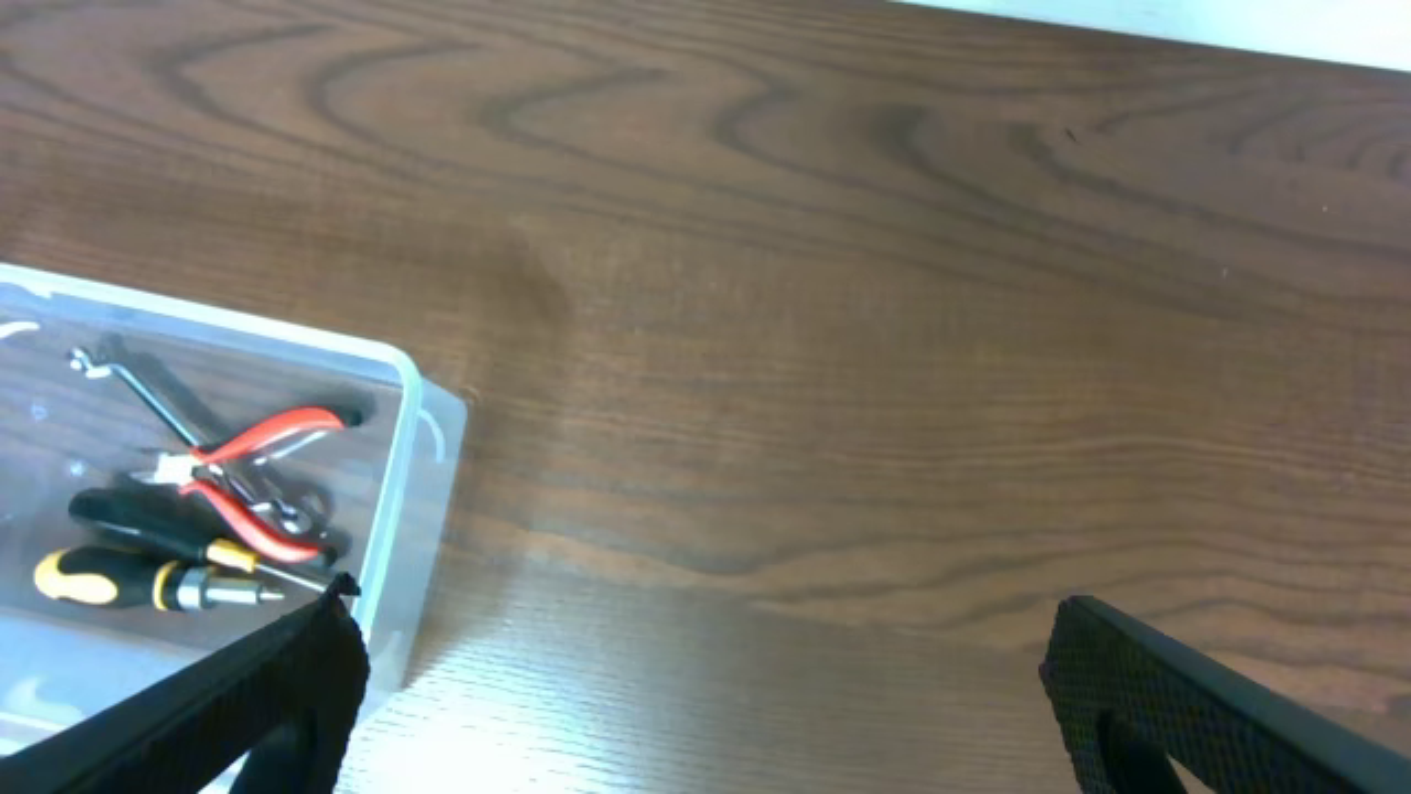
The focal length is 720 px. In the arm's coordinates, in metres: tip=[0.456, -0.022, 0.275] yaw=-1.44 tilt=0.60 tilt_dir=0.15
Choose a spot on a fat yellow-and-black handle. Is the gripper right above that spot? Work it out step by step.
Fat yellow-and-black handle: pixel (91, 574)
Where the gripper would land: (709, 553)
Gap right in the picture ≈ -0.310 m
Gap up in the picture ≈ -0.013 m
Picture right, in the arm's axes = (cos(yaw), sin(yaw)) = (cos(-1.44), sin(-1.44)) = (0.130, -0.991)
Picture up, in the arm's axes = (-sin(yaw), cos(yaw)) = (0.991, 0.130)
Move = gap right × picture right + gap up × picture up = -0.310 × (0.130, -0.991) + (-0.013) × (0.991, 0.130) = (-0.053, 0.306) m
Target = tip + move = (0.456, -0.022) + (-0.053, 0.306) = (0.403, 0.284) m
Distance to move = √((-0.053)² + 0.306²) = 0.311 m
Lined up (within 0.02 m)? 0.311 ≥ 0.02, so no
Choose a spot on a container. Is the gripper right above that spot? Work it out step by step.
Container: pixel (237, 365)
Where the gripper would land: (709, 553)
Gap right in the picture ≈ -0.263 m
Gap up in the picture ≈ 0.099 m
Picture right, in the arm's axes = (cos(yaw), sin(yaw)) = (cos(-1.44), sin(-1.44)) = (0.130, -0.991)
Picture up, in the arm's axes = (-sin(yaw), cos(yaw)) = (0.991, 0.130)
Move = gap right × picture right + gap up × picture up = -0.263 × (0.130, -0.991) + 0.099 × (0.991, 0.130) = (0.064, 0.274) m
Target = tip + move = (0.456, -0.022) + (0.064, 0.274) = (0.520, 0.252) m
Distance to move = √(0.064² + 0.274²) = 0.281 m
Lined up (within 0.02 m)? 0.281 ≥ 0.02, so no
